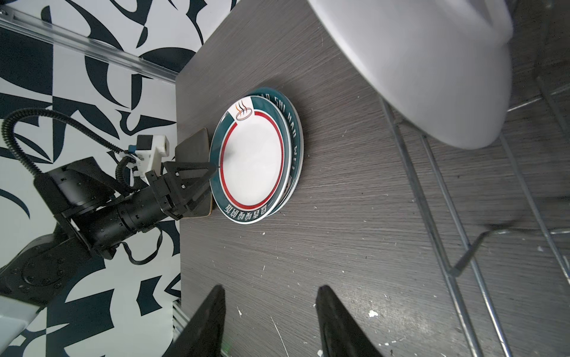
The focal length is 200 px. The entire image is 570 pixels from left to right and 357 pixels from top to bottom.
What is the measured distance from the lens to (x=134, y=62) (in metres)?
0.626

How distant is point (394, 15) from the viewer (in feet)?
0.253

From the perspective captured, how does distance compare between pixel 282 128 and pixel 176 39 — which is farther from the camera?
pixel 176 39

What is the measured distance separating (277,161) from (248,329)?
31.4 centimetres

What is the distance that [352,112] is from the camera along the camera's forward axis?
0.248 metres

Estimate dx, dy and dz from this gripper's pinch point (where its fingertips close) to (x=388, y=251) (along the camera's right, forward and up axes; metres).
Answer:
(0.128, 0.123, -0.021)

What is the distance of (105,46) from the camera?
0.575 metres

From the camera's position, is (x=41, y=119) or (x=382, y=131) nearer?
(x=382, y=131)

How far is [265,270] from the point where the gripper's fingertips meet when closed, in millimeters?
280

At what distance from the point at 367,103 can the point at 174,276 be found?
0.746 metres

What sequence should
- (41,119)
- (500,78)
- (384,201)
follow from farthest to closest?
(41,119) > (384,201) > (500,78)

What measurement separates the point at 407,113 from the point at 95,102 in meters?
0.768

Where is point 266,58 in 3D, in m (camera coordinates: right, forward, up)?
(-0.011, 0.361, 0.208)

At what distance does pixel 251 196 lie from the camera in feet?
1.143

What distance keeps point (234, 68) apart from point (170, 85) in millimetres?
415

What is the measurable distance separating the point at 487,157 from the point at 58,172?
0.469 m

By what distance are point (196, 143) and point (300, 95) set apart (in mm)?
320

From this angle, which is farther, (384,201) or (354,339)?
(384,201)

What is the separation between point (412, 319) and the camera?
7.93 inches

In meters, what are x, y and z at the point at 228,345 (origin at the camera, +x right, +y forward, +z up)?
(-0.095, 0.437, -0.336)

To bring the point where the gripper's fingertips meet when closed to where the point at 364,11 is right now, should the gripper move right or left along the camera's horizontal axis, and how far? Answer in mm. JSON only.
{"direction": "right", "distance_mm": 36}

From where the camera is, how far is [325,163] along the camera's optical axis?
0.274 meters

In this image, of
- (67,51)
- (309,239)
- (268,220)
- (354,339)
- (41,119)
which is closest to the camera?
(354,339)

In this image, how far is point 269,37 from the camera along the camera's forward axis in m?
0.356

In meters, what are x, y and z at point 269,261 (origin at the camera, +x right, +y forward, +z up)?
(-0.005, 0.350, -0.131)

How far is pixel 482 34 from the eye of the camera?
0.304 feet

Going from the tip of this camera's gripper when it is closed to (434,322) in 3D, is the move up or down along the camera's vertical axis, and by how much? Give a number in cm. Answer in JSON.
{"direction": "down", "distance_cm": 7.5}
